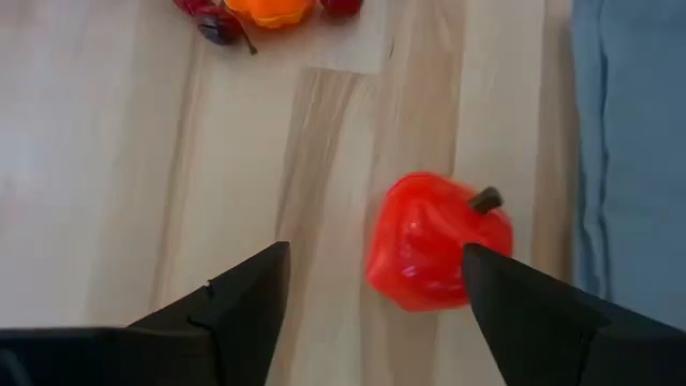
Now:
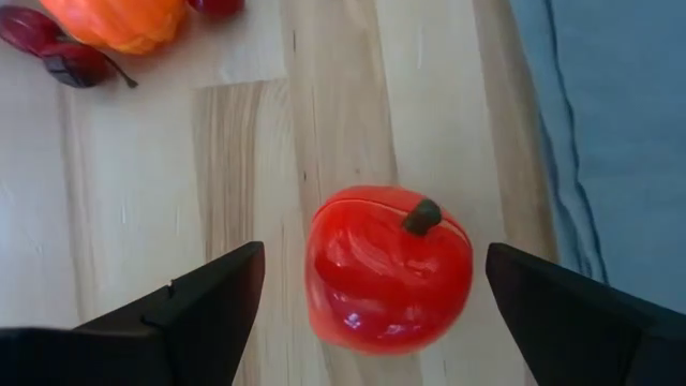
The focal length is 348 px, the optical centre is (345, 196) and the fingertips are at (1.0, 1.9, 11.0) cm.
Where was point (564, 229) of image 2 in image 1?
[581, 250]
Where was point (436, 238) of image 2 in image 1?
[492, 219]
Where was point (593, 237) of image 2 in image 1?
[605, 261]
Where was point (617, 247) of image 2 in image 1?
[623, 273]
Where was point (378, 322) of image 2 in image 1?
[429, 276]
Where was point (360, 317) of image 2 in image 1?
[415, 271]
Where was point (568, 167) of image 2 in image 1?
[595, 201]
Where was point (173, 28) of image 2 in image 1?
[301, 15]
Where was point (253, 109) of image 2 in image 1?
[347, 94]
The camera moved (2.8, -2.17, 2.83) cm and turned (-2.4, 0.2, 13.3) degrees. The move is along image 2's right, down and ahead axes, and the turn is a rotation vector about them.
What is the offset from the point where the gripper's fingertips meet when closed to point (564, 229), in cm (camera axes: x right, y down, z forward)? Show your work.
Same point in image 1: (581, 250)
Lens distortion: small
Without the rotation = (581, 250) rotated by (2.4, -0.2, -13.3) degrees = (583, 180)
Disparity in y = 180 − 229 = -49 px
Pixels from centre = 180 − 196 = -16 px
Depth = (focal length × move down − pixels from centre × move ahead) / disparity = (348 × (-2.17) − (-16) × 2.83) / (-49) = (-755.16 − (-45.28)) / (-49) = -709.88 / (-49) = 14.5 cm
Right of the camera = (x − centre x) × depth / focal length = (564 − 345) × 14.5 / 348 = 9.1 cm
Down from the camera = (y − centre y) × depth / focal length = (229 − 196) × 14.5 / 348 = 1.4 cm
From the fingertips = (right, down, depth) − fingertips = (9.1, 1.4, 14.5) − (1.0, 1.9, 11.0) = (8.1, -0.5, 3.5) cm
Between the fingers? no
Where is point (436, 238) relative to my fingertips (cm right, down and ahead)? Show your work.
Same point in image 1: (492, 219)
Lens distortion: small
Without the rotation = (492, 219) rotated by (2.4, -0.2, -13.3) degrees = (490, 170)
Disparity in y = 170 − 238 = -68 px
Pixels from centre = 170 − 196 = -26 px
Depth = (focal length × move down − pixels from centre × move ahead) / disparity = (348 × (-2.17) − (-26) × 2.83) / (-68) = (-755.16 − (-73.58)) / (-68) = -681.58 / (-68) = 10.0 cm
Right of the camera = (x − centre x) × depth / focal length = (436 − 345) × 10.0 / 348 = 2.6 cm
Down from the camera = (y − centre y) × depth / focal length = (238 − 196) × 10.0 / 348 = 1.2 cm
From the fingertips = (right, down, depth) − fingertips = (2.6, 1.2, 10.0) − (1.0, 1.9, 11.0) = (1.6, -0.7, -1.0) cm
Between the fingers? yes
